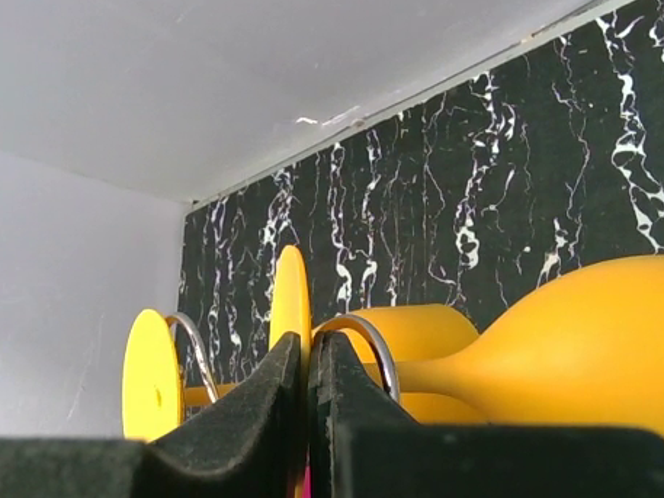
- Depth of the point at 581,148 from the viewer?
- 48.4 cm
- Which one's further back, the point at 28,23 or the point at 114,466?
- The point at 28,23
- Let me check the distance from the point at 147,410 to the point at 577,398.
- 16.6 cm
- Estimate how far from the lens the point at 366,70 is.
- 64.3 cm
